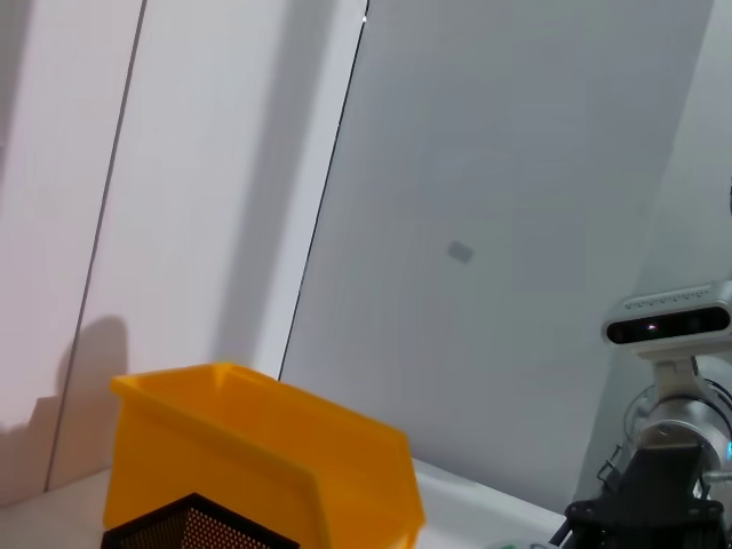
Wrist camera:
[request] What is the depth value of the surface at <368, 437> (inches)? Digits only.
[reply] 22.4
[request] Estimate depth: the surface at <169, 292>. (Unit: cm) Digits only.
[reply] 64.8
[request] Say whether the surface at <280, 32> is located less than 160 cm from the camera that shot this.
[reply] Yes.
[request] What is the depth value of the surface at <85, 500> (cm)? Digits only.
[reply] 57.5
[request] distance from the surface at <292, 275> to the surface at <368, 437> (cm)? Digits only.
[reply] 36.1
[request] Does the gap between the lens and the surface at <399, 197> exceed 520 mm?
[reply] Yes.
